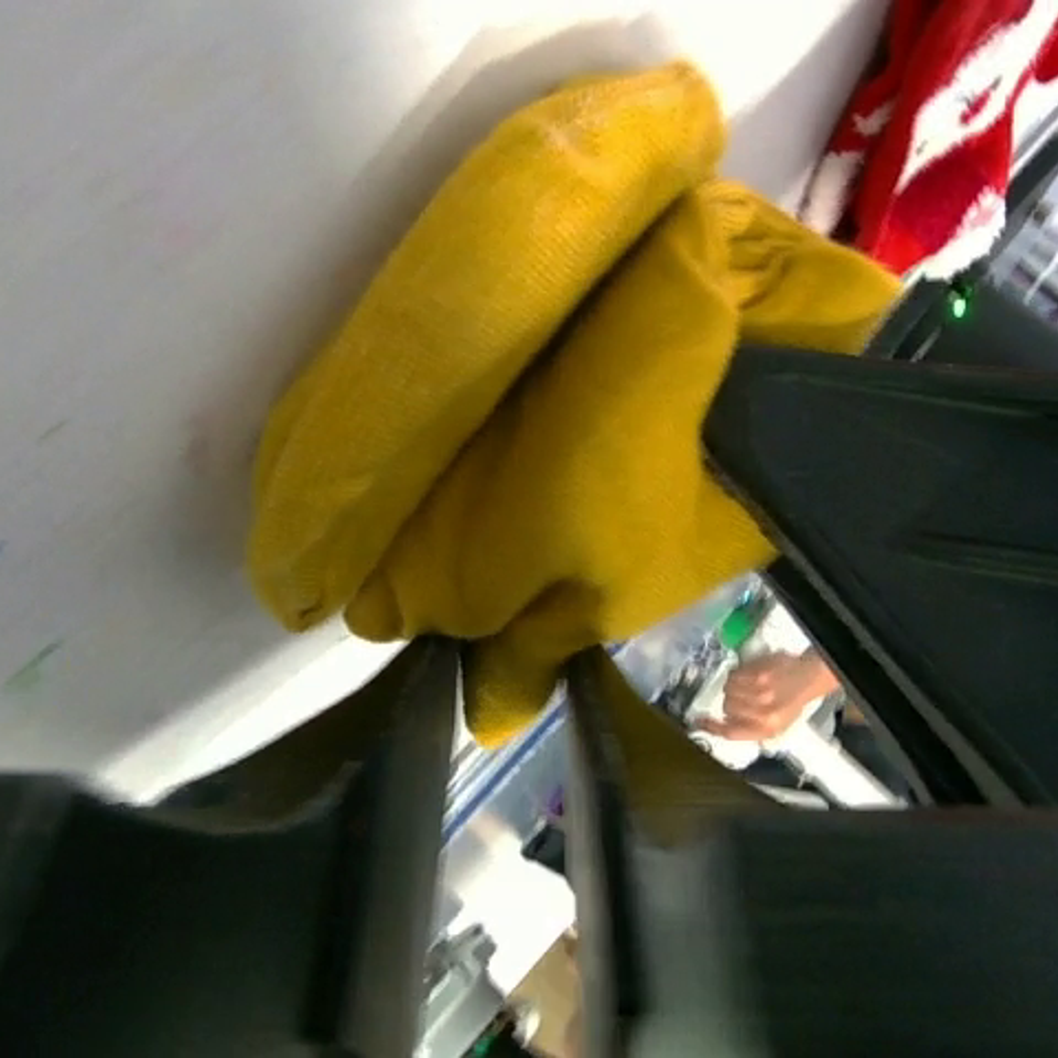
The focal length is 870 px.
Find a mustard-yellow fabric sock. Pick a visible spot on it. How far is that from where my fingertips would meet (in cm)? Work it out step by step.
Where the fingertips would meet: at (509, 637), depth: about 14.9 cm
Mustard-yellow fabric sock: at (481, 468), depth: about 11.2 cm
Ahead = object depth - fingertip depth = 11.2 - 14.9 = -3.7 cm
Right of the fingertips: about -0.2 cm
Down from the fingertips: about -2.6 cm
Distance = sqrt(ahead^2 + right^2 + down^2) = sqrt((-3.7)^2 + (-0.2)^2 + (-2.6)^2) = 4.5 cm
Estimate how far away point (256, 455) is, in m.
0.096
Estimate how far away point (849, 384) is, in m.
0.114
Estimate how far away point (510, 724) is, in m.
0.133
